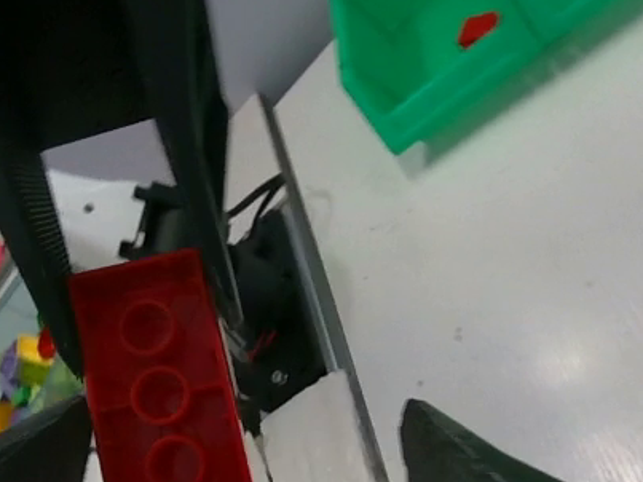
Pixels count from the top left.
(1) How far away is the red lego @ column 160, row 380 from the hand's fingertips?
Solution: 0.9 inches
